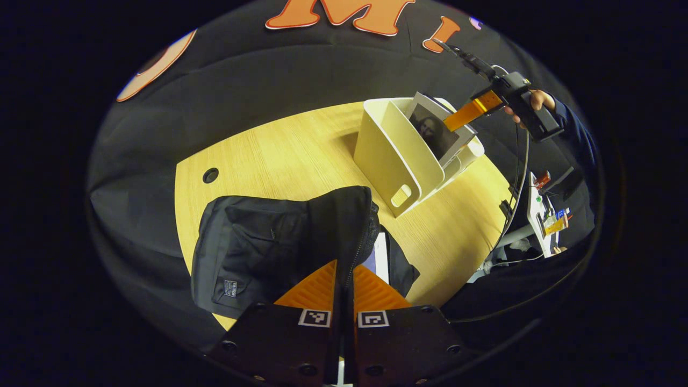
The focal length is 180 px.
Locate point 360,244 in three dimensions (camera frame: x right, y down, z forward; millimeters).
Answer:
(14, 42, 128)

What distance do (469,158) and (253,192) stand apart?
601 millimetres

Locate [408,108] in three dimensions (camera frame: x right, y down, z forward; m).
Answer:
(0.173, -0.264, 0.374)

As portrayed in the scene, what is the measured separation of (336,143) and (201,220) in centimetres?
46.0

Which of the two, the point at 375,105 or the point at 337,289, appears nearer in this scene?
the point at 337,289

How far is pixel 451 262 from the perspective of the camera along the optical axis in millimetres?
376

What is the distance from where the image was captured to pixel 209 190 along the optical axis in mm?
409

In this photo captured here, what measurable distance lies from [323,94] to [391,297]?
0.646m

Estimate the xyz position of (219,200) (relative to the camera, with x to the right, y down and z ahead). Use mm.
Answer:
(-299, 9, 339)

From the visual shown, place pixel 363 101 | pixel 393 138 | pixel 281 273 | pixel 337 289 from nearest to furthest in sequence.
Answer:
1. pixel 337 289
2. pixel 281 273
3. pixel 393 138
4. pixel 363 101

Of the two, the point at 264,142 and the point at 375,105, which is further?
the point at 264,142

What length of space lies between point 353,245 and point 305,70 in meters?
0.535

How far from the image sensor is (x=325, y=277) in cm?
10.4

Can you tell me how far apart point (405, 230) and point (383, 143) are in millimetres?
248

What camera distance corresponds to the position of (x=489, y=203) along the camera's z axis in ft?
1.571

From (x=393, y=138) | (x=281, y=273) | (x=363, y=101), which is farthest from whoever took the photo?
(x=363, y=101)

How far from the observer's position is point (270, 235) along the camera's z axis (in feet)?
1.088

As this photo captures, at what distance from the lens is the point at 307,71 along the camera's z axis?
0.372 metres

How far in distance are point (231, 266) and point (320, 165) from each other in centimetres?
37.4

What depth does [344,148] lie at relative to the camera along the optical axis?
0.515m

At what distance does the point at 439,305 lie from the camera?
1.039 feet

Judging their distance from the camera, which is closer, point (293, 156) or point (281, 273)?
point (281, 273)

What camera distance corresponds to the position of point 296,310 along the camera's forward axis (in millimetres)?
61
